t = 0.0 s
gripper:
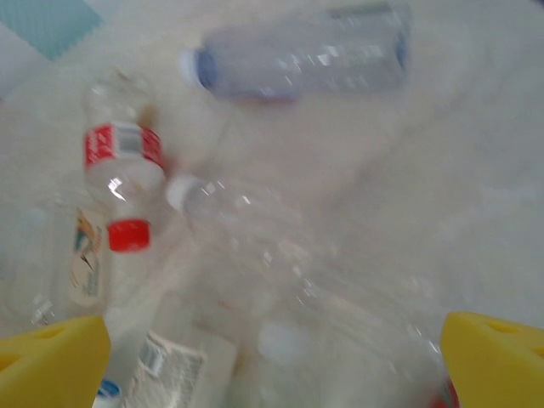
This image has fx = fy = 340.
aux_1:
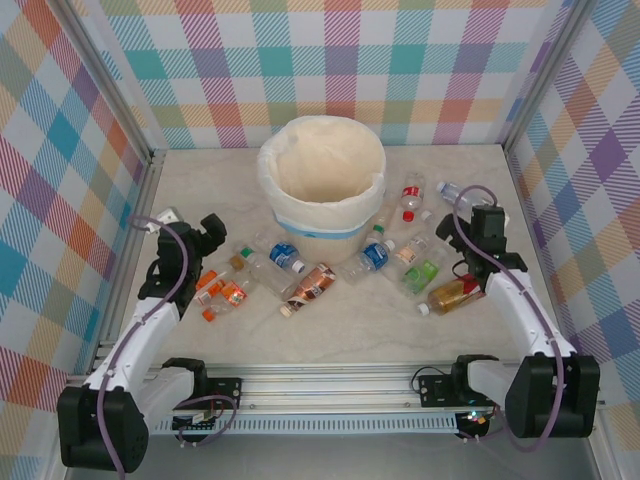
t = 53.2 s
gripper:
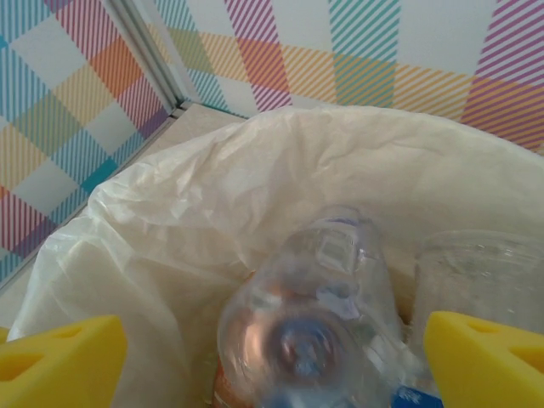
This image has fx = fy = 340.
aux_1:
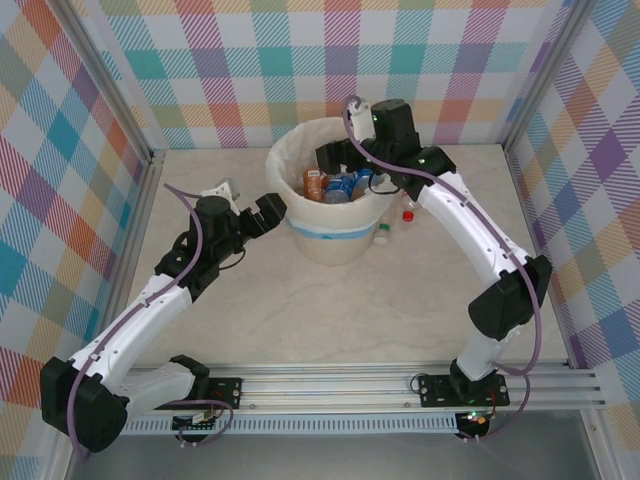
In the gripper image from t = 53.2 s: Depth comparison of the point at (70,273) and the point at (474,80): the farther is the point at (474,80).
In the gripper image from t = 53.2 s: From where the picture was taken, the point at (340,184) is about 23.7 centimetres away.
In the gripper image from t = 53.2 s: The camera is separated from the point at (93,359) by 7.8 centimetres.
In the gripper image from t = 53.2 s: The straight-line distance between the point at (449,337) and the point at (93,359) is 8.6 centimetres.
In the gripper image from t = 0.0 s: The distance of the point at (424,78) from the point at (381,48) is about 4.5 centimetres.
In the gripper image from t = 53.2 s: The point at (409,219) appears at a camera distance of 22.5 centimetres.
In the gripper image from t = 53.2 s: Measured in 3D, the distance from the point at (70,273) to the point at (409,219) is 21.0 centimetres.
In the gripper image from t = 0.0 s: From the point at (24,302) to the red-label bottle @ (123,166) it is 15.2 centimetres.
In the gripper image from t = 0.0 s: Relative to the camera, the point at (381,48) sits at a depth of 23.3 centimetres.
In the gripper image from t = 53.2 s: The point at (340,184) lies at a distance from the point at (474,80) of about 25.0 centimetres.
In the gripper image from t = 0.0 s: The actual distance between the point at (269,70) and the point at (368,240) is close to 15.1 centimetres.
